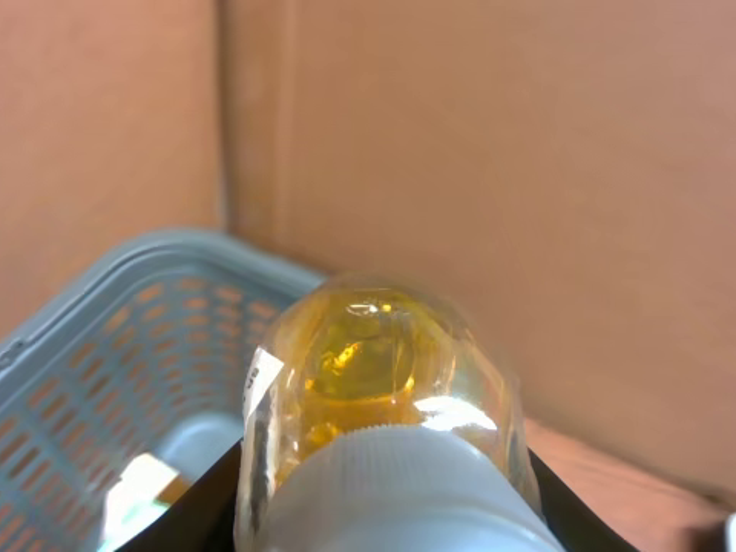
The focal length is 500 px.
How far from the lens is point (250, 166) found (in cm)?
66.6

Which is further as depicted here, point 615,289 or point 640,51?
point 615,289

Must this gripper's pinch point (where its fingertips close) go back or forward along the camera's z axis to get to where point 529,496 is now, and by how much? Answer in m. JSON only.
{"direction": "back", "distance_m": 0.029}

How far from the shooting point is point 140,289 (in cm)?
41.1

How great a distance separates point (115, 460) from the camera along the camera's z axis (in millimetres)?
476

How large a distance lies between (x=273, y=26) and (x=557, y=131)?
30.9 centimetres

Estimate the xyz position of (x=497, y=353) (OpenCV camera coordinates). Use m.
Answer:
(0.172, 0.103, 0.656)

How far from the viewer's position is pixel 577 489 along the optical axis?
619 millimetres

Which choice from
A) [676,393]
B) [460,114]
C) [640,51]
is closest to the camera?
[640,51]

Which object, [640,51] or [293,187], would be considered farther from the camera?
[293,187]

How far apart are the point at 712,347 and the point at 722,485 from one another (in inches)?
9.41

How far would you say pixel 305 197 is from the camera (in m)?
0.653

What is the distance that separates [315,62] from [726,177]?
1.312 ft

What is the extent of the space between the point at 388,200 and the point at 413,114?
113 mm

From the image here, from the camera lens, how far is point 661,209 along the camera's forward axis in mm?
444

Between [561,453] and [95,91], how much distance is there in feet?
2.240

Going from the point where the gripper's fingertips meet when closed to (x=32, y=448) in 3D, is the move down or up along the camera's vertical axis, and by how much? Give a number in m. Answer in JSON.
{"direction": "down", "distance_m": 0.093}

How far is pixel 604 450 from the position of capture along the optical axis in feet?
2.170

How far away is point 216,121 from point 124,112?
0.526 feet

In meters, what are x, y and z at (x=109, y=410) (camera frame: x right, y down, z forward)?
(-0.225, 0.117, 0.437)

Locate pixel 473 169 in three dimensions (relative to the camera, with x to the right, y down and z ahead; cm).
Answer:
(10.9, -11.0, 51.4)

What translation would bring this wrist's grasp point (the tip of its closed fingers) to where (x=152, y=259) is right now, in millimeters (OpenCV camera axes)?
(-176, -47, 313)

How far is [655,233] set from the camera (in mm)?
461

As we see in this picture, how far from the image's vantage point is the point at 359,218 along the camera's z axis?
63.0cm

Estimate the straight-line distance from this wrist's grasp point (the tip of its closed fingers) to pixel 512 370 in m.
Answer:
0.607

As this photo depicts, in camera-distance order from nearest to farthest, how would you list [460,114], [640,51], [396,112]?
1. [640,51]
2. [460,114]
3. [396,112]

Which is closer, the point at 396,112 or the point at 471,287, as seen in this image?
the point at 396,112
